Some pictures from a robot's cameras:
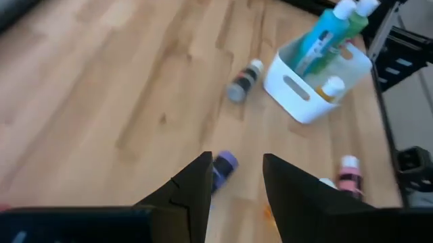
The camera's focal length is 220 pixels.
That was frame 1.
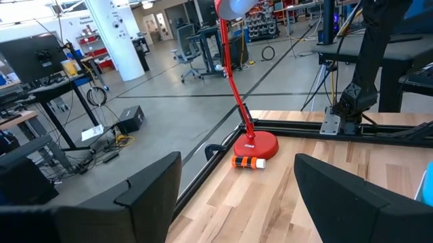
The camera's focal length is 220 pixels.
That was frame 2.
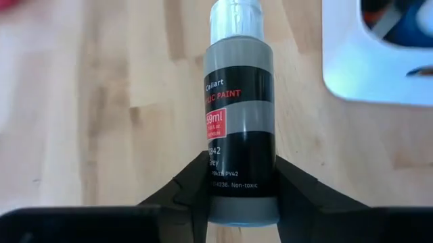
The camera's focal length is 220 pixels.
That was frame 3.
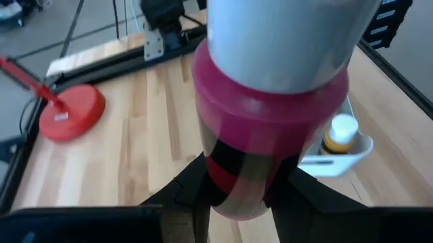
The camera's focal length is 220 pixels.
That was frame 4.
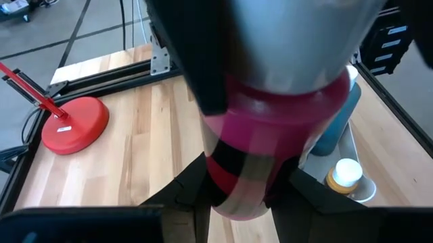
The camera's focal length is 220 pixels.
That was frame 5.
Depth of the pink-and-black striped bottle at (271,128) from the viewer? 4.9 cm
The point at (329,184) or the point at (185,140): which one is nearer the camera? The point at (329,184)
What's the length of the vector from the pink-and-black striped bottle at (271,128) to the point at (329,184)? 26.5 cm
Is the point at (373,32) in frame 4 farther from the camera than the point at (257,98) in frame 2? No
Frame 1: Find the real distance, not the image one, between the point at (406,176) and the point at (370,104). 17.5 cm
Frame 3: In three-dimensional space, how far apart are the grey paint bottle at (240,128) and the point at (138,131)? 15.0 cm
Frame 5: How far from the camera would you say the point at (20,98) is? 205.1 cm
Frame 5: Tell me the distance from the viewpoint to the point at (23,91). 42.0 cm
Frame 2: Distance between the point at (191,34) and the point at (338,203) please 461.2 cm
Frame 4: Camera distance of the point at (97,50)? 64.6 cm
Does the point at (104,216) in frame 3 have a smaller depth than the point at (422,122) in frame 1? Yes
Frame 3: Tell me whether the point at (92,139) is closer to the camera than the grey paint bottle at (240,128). No
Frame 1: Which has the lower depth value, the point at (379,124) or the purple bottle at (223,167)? The purple bottle at (223,167)
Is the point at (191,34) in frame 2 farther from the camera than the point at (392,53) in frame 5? Yes
